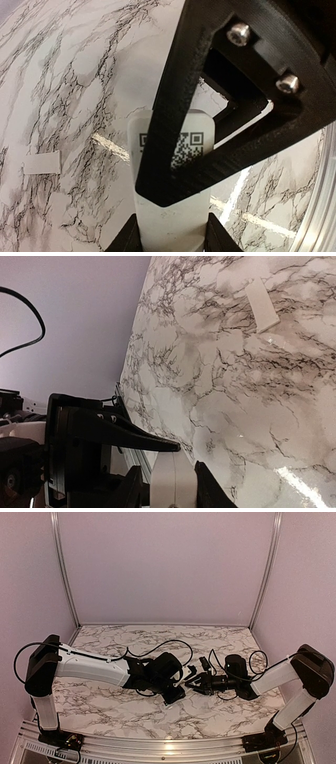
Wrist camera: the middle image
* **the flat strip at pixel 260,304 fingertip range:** 16.6 centimeters
